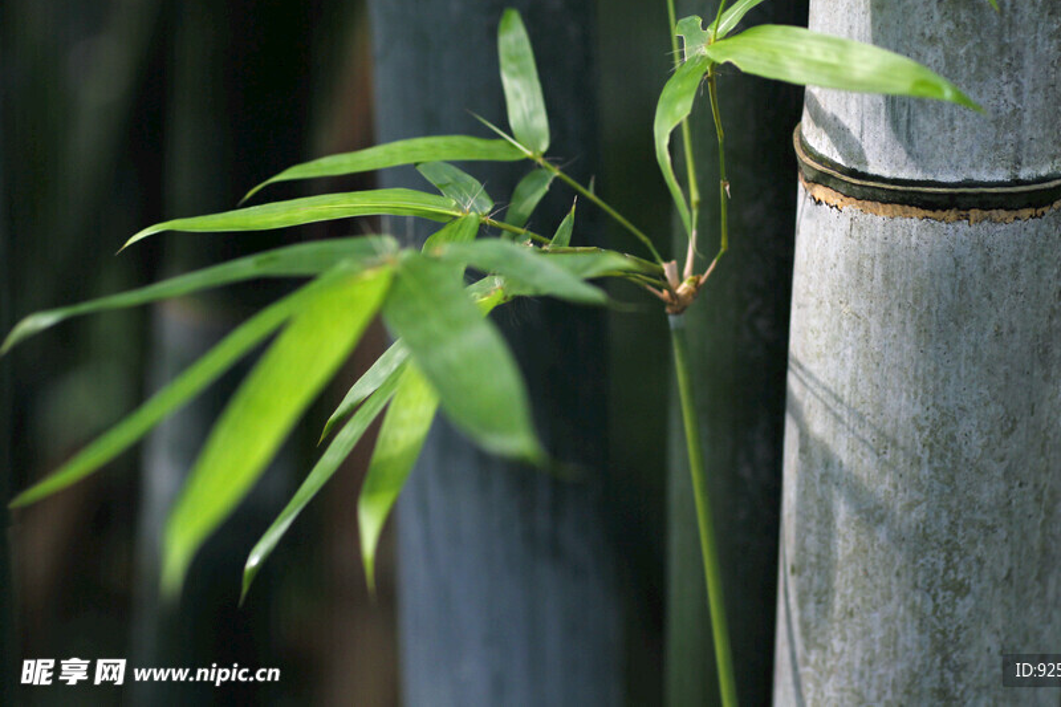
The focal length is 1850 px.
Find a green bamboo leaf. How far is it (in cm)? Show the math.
Position in the image: (316, 212)
Endpoints: (122, 246), (462, 210)
Apparent span = sqrt((462 - 122)^2 + (246 - 210)^2) = 342 px
Real span ≈ 11.3 cm
Distance from the camera = focal length * real span / apparent span = 1850 * 11.3 / 342 = 61.1 cm
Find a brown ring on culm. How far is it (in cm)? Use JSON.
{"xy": [939, 189], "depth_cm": 61.0}
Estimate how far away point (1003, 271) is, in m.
0.62
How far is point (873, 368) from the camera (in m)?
0.64
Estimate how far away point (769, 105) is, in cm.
73.1
